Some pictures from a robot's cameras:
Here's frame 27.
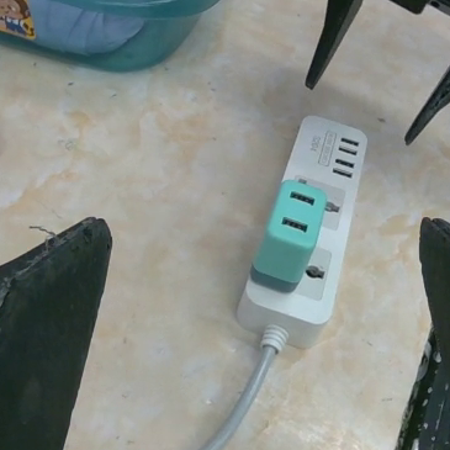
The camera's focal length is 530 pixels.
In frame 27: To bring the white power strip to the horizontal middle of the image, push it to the left.
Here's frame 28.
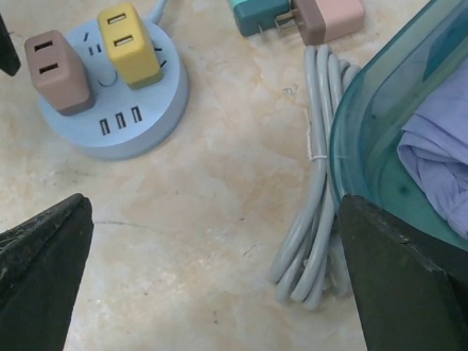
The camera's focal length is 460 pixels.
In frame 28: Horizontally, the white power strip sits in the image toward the left.
